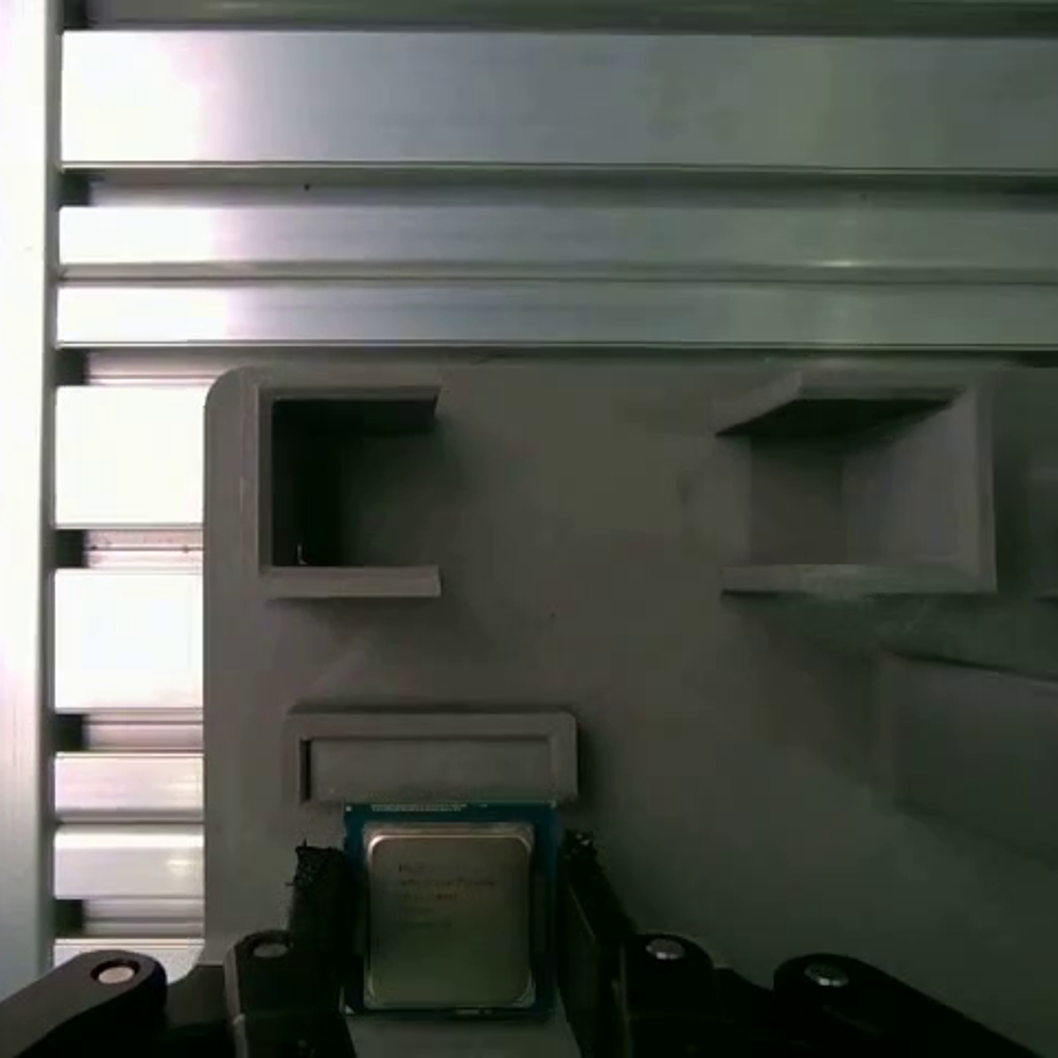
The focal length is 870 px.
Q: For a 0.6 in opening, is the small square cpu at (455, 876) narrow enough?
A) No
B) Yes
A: A
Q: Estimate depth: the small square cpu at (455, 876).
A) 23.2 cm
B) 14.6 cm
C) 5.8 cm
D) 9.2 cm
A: B
